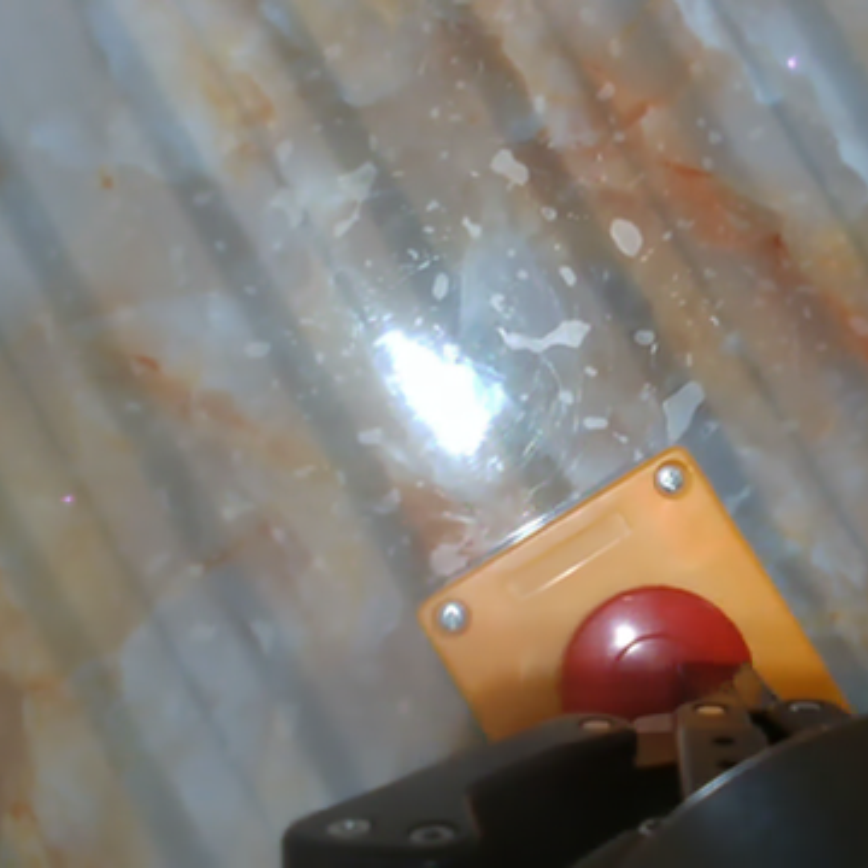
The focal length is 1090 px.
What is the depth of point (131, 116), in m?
0.312
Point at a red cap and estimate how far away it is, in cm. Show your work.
Location: (657, 647)
Edges: (563, 694), (722, 615)
Span in pixels = √((722 - 563)² + (694 - 615)²) = 178 px
True span ≈ 3.5 cm
Depth = focal length · true span / span in pixels = 1090 · 3.5 / 178 = 21.4 cm
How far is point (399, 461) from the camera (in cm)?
30.7
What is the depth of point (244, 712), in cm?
29.9
